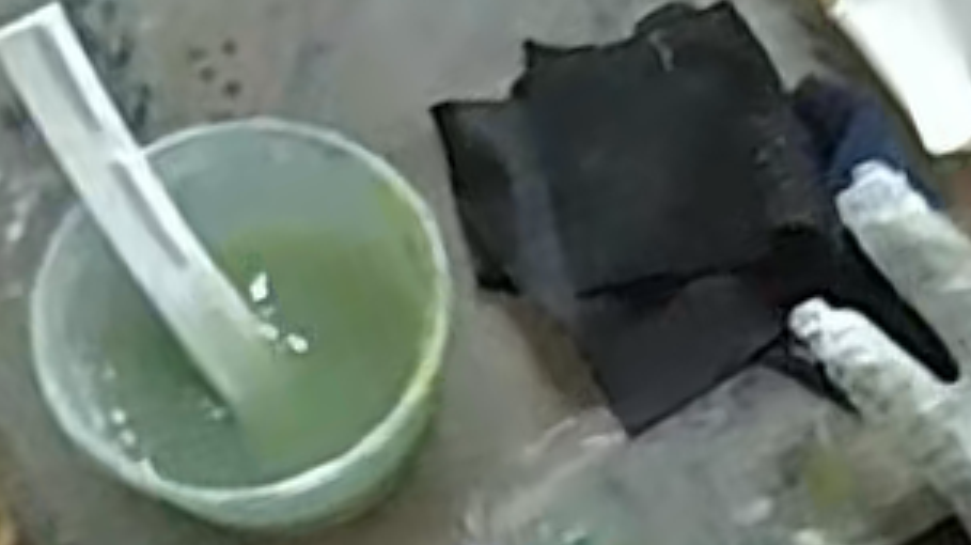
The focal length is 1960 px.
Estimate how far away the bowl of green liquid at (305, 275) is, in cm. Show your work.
Endpoints: (28, 324), (452, 324)
Physical size ≈ 12.6 cm
Apparent size = 452 - 28 = 424 px
Distance = focal length * physical size / apparent size = 1960 * 12.6 / 424 = 58.2 cm
